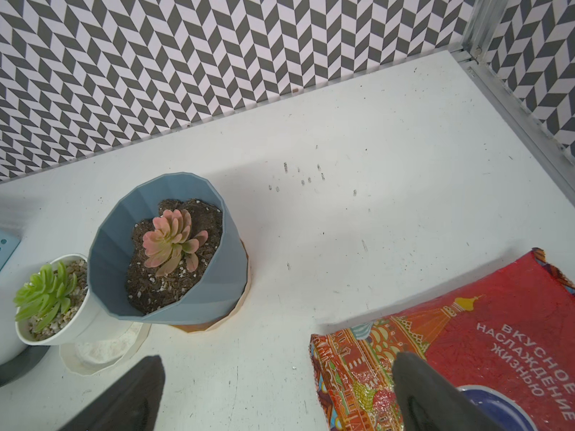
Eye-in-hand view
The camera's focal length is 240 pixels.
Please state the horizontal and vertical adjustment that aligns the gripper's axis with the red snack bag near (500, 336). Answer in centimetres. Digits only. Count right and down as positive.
18.9, 7.2
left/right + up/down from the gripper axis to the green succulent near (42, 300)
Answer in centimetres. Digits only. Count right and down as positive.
-22.0, 8.3
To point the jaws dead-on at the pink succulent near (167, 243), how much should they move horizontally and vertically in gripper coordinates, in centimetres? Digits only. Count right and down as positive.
-8.6, 2.4
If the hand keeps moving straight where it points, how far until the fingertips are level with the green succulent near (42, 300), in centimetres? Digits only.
11.9
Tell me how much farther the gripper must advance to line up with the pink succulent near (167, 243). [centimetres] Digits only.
12.5
